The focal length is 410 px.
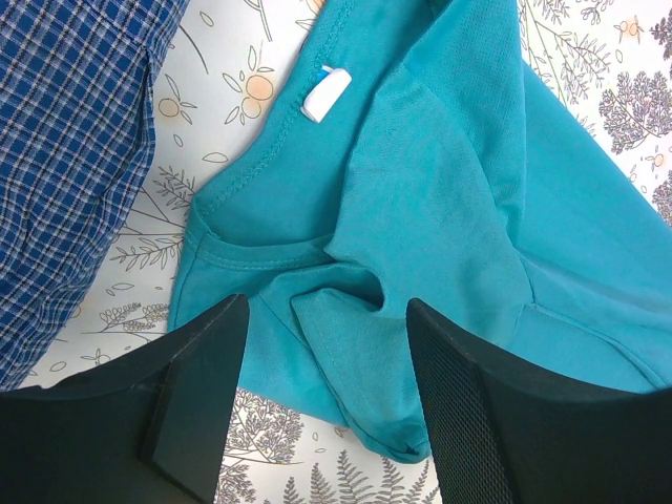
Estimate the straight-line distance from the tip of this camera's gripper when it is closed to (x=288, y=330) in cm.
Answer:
7.5

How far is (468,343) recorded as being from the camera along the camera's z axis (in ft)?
0.32

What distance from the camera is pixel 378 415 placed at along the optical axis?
0.763 ft

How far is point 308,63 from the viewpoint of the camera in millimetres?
192

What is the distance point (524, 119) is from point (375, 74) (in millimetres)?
83

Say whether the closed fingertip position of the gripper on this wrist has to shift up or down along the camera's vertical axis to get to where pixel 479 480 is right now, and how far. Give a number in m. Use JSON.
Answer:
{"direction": "down", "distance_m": 0.024}

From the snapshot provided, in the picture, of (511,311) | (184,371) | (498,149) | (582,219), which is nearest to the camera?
(184,371)

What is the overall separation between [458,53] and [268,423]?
0.747ft

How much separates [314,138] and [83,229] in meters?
0.11

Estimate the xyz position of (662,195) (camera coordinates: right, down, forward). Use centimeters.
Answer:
(25.2, -4.5, 30.6)

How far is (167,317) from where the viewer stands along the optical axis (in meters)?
0.21

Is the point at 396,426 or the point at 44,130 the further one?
the point at 396,426

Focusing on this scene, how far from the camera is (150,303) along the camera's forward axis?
20.3cm

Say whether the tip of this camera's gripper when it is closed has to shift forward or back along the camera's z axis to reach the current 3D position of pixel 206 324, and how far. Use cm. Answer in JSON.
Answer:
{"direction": "back", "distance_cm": 3.8}

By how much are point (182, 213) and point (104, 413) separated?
0.15m

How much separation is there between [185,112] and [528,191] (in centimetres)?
20.4

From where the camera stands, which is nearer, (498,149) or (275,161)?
(275,161)

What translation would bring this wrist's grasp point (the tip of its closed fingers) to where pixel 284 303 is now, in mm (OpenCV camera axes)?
(-21, 6, 58)

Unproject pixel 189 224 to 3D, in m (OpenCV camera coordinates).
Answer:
(-0.065, -0.015, 0.193)

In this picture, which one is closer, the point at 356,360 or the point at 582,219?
the point at 356,360

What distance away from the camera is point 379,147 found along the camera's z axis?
21.3 centimetres

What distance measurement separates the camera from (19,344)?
0.15 metres

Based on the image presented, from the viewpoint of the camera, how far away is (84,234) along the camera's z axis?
0.16 metres

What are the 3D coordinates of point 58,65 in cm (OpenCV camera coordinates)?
(-9.2, -6.5, 13.9)

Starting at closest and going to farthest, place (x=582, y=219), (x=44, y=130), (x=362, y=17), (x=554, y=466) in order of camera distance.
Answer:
(x=554, y=466), (x=44, y=130), (x=362, y=17), (x=582, y=219)

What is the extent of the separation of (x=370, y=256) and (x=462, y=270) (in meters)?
0.07

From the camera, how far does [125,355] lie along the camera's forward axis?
91 millimetres
